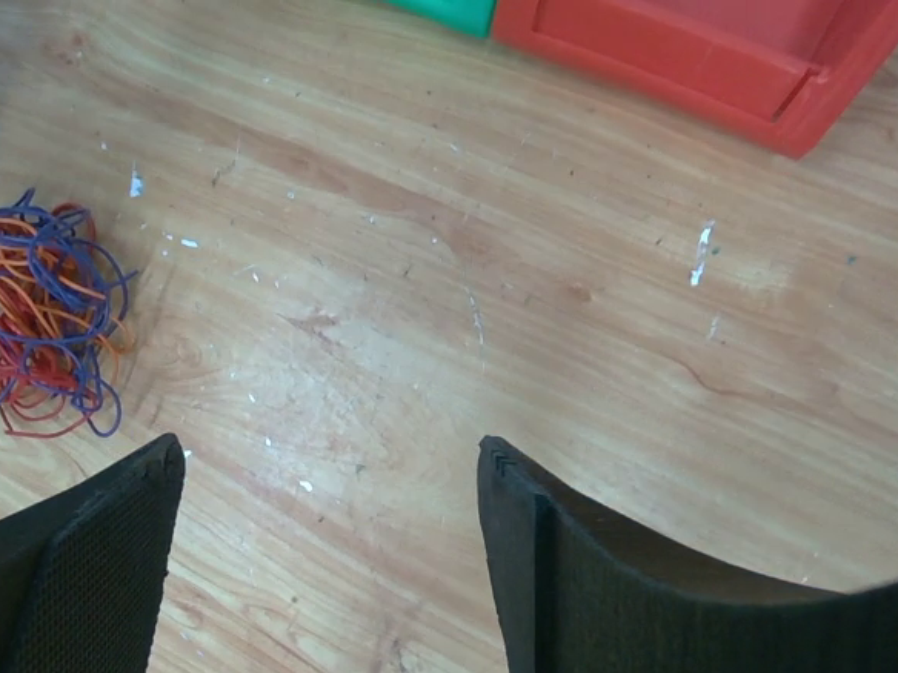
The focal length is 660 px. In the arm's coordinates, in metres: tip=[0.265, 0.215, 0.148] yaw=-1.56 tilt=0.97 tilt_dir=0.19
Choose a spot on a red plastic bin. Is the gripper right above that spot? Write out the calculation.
Red plastic bin: pixel (764, 65)
Spot straight below the gripper: (426, 435)
Gap right in the image ≈ 0.119 m
Gap up in the image ≈ 0.121 m
Image right, in the arm's axes = (cos(yaw), sin(yaw)) = (cos(-1.56), sin(-1.56)) = (0.011, -1.000)
Image up, in the arm's axes = (-sin(yaw), cos(yaw)) = (1.000, 0.011)
Move = gap right * image right + gap up * image up = 0.119 * (0.011, -1.000) + 0.121 * (1.000, 0.011) = (0.122, -0.118) m
Target = tip + move = (0.265, 0.215) + (0.122, -0.118) = (0.387, 0.097) m
Distance to move = sqrt(0.122^2 + (-0.118)^2) = 0.170 m
Lined up (within 0.02 m)? 0.170 >= 0.02, so no
